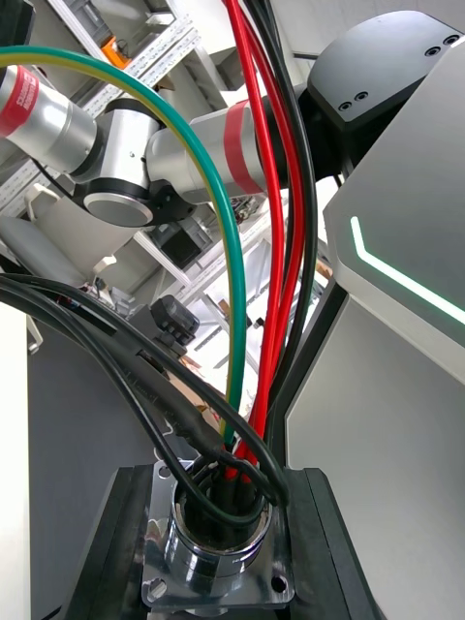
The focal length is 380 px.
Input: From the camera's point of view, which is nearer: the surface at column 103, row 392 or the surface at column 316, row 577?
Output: The surface at column 316, row 577
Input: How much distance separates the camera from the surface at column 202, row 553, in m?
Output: Roughly 0.09 metres
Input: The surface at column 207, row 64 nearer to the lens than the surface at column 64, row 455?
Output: No
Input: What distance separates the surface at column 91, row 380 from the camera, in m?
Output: Roughly 2.27 metres
